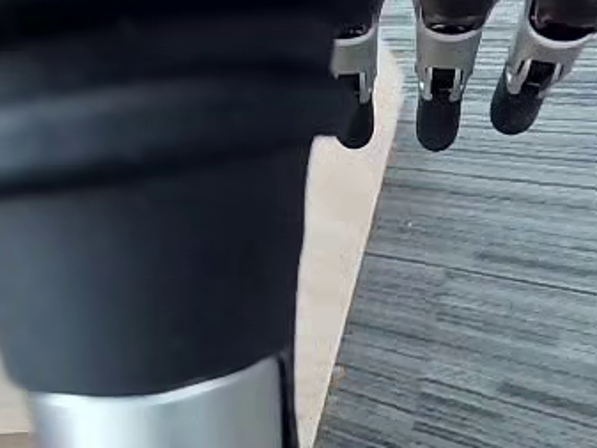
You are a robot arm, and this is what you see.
<question>From where this photo was taken, how far away is the point at (x=417, y=316)?</question>
<answer>62.5 centimetres</answer>
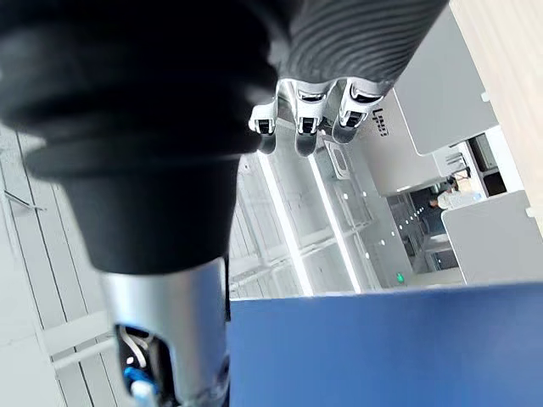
<question>From where this photo was taken, how far away is the point at (x=300, y=32)?</question>
<answer>7.4 centimetres</answer>
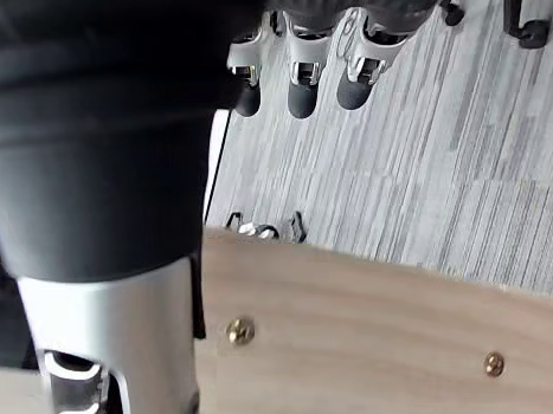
<question>From where this photo was taken, how far away is the point at (x=116, y=225)?</question>
<answer>5.2 centimetres</answer>
